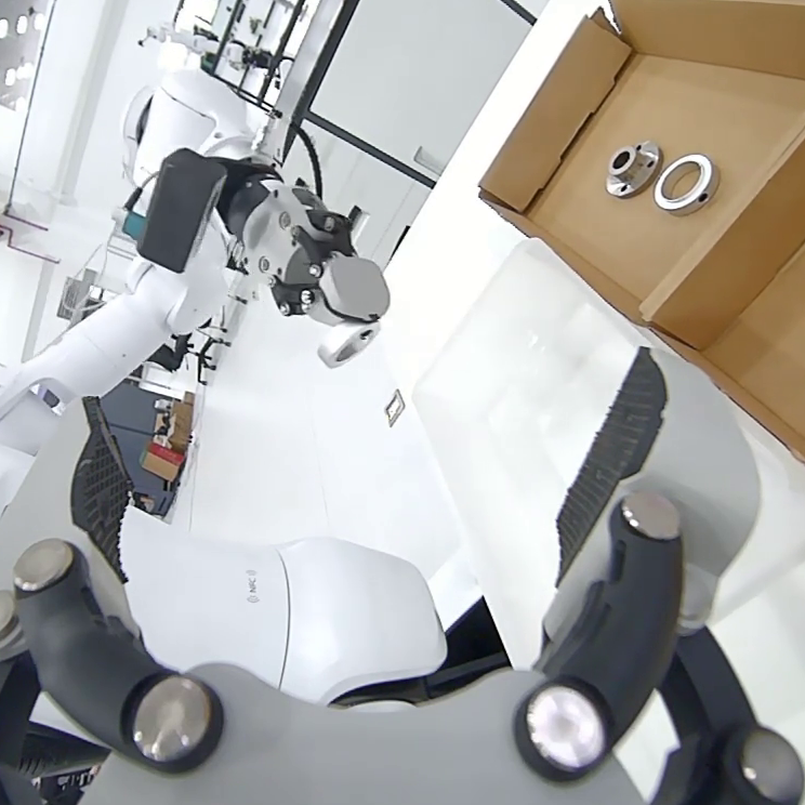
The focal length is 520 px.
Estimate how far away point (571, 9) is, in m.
0.670
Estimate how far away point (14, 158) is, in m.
5.698
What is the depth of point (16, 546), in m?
0.081
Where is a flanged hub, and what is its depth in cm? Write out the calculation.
Pixel: (630, 169)
Opposite edges: (613, 195), (650, 141)
Size in the image = √((650 - 613)² + (195 - 141)²) = 65 px
Actual size ≈ 5.8 cm
Distance = focal length × actual size / size in the image = 520 × 5.8 / 65 = 46.4 cm
